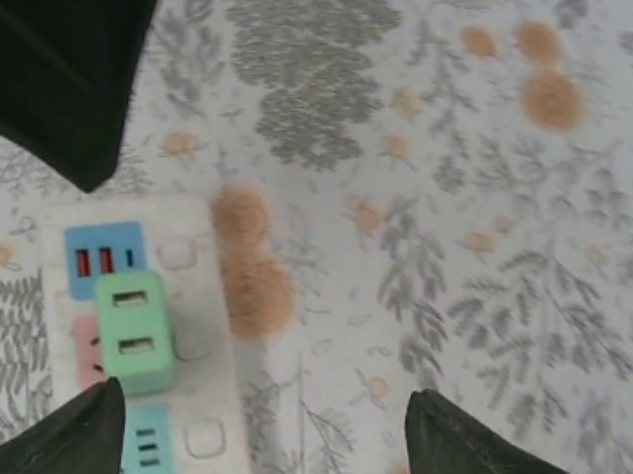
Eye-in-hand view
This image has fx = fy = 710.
### Tell me how wide the teal plug near <134, 328> is. Give it in inches. Leave out the unit.
1

### Report the longest visible dimension of the teal plug near <134, 328>. Give it in inches. Leave out the unit.
2

### Where along the depth axis is the teal plug near <134, 328>, counting from the camera (inches)? Leave out the unit.
10

